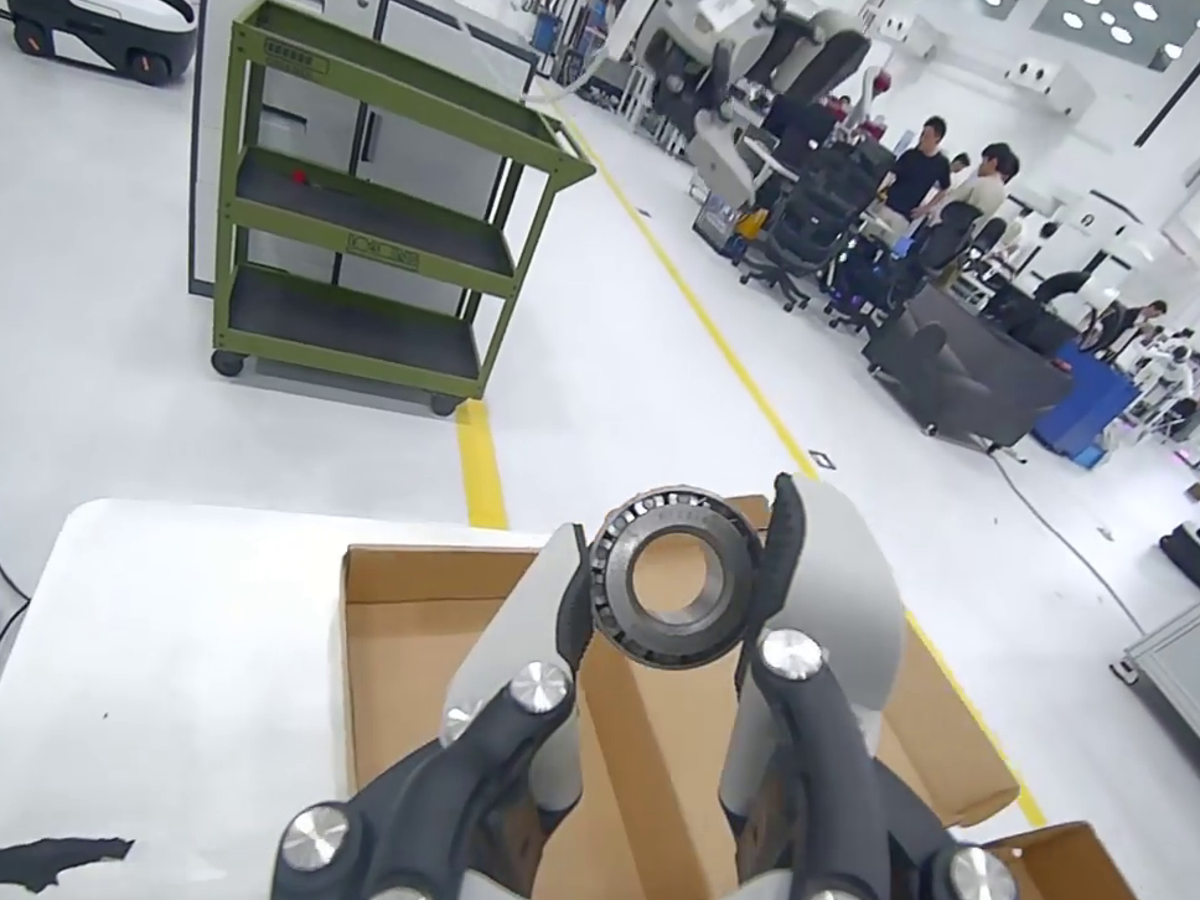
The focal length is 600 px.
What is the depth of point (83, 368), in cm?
121.2
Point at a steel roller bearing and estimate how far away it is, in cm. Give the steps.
Position in the image: (694, 635)
Edge pixels: (652, 666), (688, 489)
Size in pixels = √((688 - 652)² + (666 - 489)²) = 181 px
Actual size ≈ 3.7 cm
Depth = focal length × actual size / size in pixels = 600 × 3.7 / 181 = 12.3 cm
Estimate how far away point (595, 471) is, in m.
1.711
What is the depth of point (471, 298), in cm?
169.4
